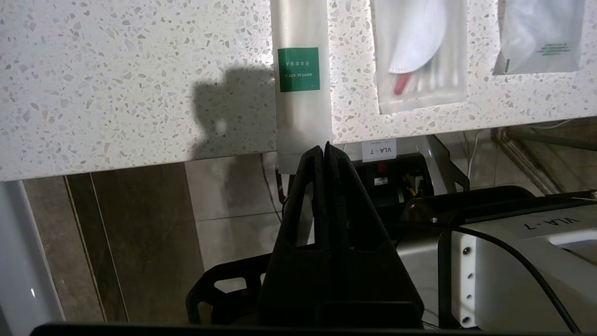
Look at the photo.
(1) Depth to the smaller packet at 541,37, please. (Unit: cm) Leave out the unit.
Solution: 21.0
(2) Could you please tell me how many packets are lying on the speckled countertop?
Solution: There are three packets on the countertop.
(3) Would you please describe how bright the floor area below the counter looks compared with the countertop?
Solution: The floor area below looks darker than the brightly lit countertop.
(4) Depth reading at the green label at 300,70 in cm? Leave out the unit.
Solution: 20.4
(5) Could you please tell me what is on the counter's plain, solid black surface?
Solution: The counter's surface is actually pale and speckled rather than solid black, and some packets are lying on it.
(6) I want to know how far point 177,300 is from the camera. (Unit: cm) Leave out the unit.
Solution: 89.8
